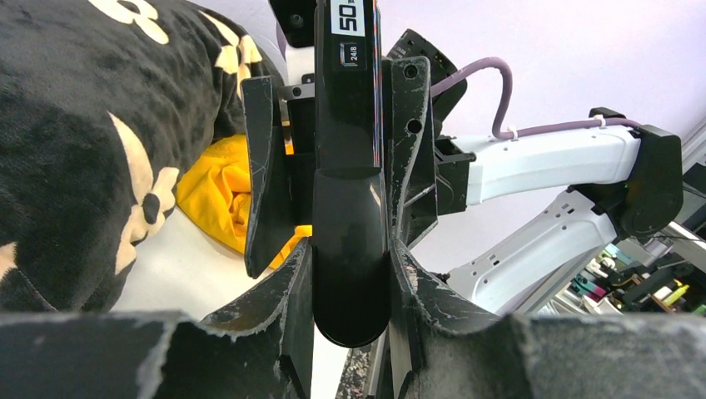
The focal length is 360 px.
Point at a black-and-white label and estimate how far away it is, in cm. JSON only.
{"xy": [354, 21], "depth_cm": 13.9}
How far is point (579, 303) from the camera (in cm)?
127.1
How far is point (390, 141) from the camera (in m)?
0.189
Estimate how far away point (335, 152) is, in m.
0.134
